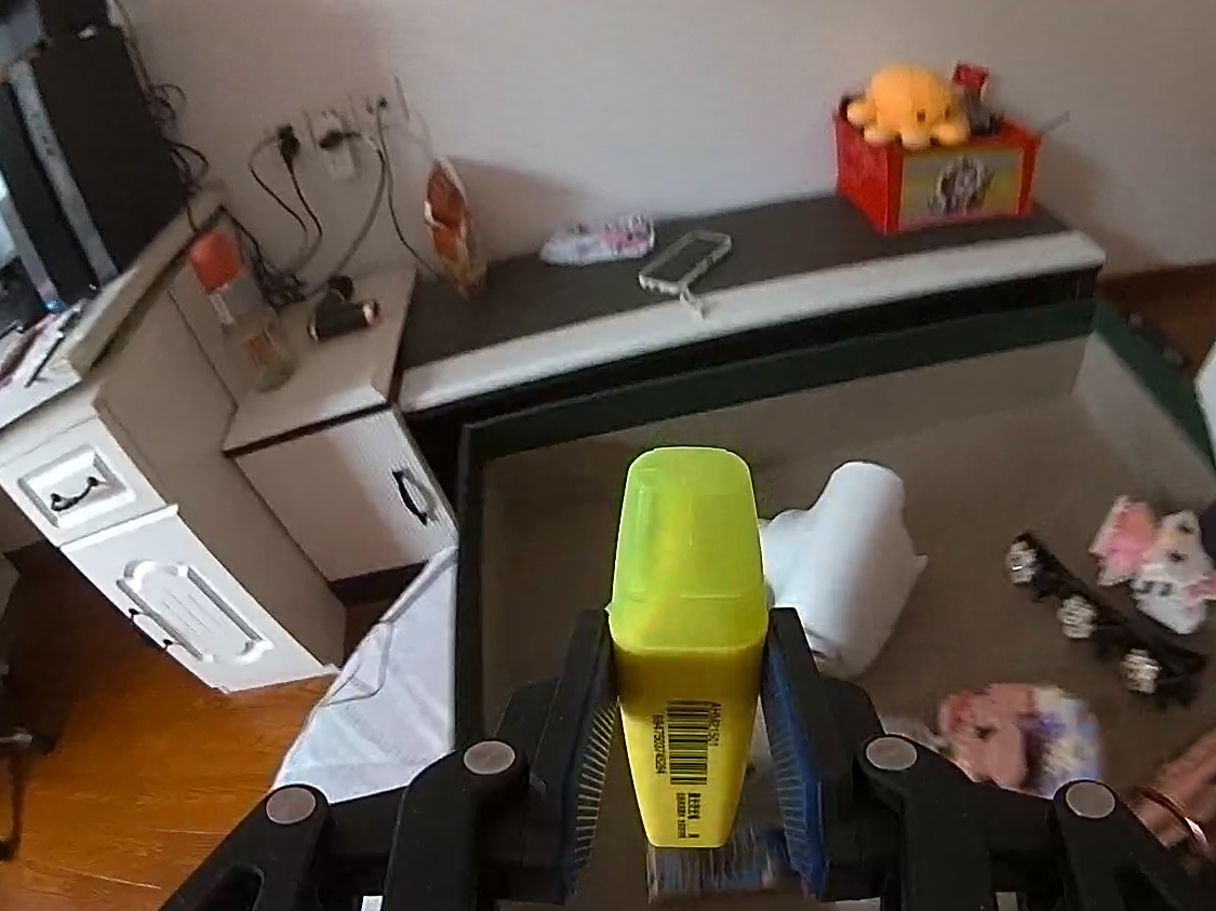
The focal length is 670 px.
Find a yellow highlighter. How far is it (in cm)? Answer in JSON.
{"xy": [687, 613], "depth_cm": 10.6}
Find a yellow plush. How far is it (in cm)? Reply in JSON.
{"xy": [910, 105], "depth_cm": 88.6}
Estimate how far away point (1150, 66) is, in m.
1.033
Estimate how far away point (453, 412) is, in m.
0.893
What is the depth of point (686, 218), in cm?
111.7
